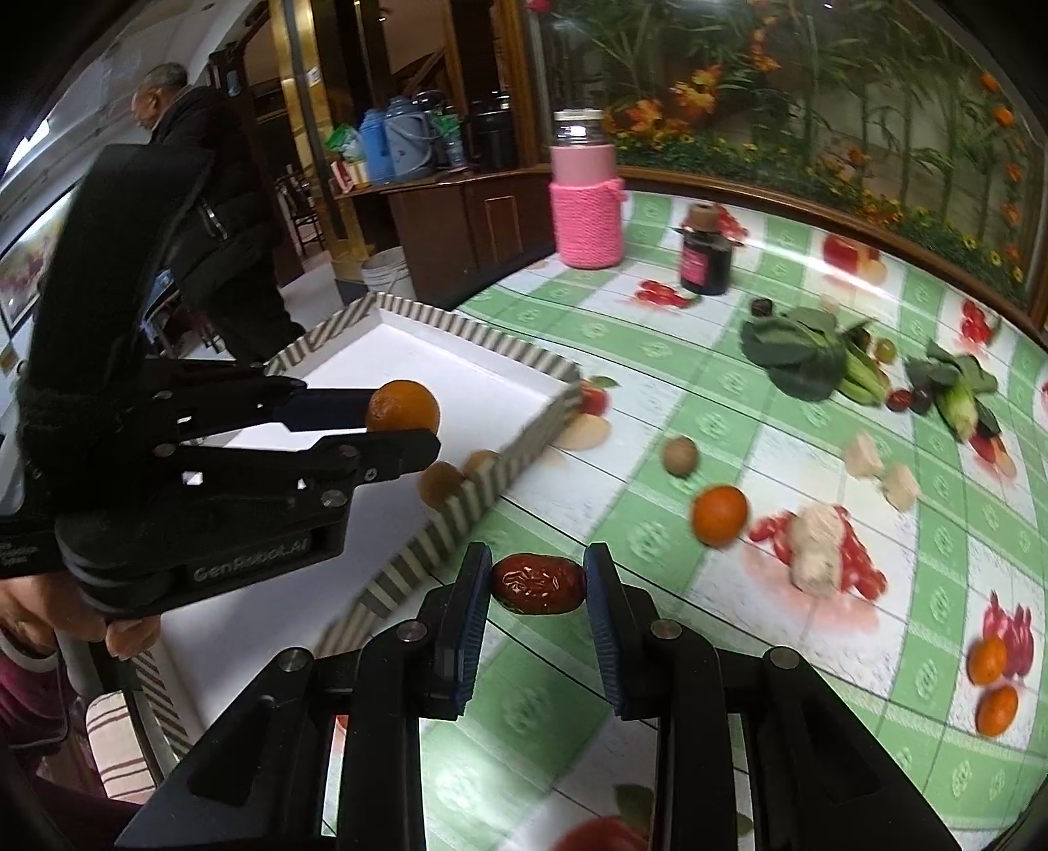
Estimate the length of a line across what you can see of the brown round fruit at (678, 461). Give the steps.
Actual span ~ 2.4 cm
Edge pixels: (677, 478), (682, 435)
Span in pixels = sqrt((682 - 677)**2 + (478 - 435)**2) = 43 px
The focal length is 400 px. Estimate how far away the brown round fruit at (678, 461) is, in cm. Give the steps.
Distance = focal length * actual span / span in pixels = 400 * 2.4 / 43 = 22.3 cm
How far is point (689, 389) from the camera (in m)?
0.272
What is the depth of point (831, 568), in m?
0.147
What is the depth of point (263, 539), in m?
0.077
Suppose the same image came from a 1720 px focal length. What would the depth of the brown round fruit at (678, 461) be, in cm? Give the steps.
Distance = focal length * actual span / span in pixels = 1720 * 2.4 / 43 = 96.0 cm
